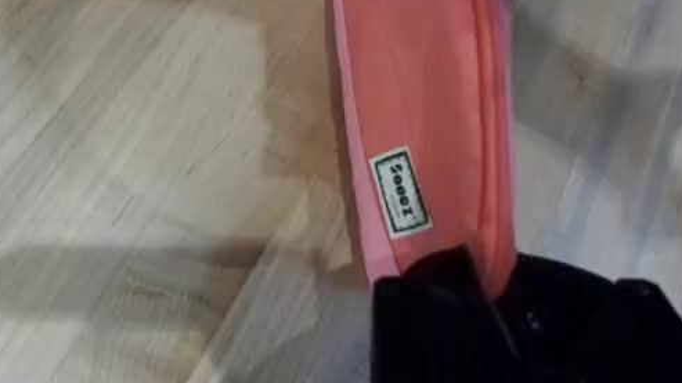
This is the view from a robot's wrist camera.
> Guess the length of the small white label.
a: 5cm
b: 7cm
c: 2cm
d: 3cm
d: 3cm
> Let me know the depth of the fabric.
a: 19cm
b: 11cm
a: 19cm
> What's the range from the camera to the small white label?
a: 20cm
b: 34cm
a: 20cm
